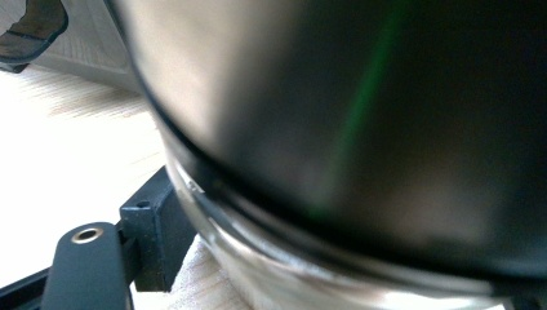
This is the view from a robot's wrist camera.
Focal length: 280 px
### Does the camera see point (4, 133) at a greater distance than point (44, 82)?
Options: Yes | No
No

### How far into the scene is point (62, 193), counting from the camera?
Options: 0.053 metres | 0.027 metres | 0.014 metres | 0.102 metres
0.102 metres

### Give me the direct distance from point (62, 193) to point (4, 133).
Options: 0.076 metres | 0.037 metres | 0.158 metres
0.037 metres

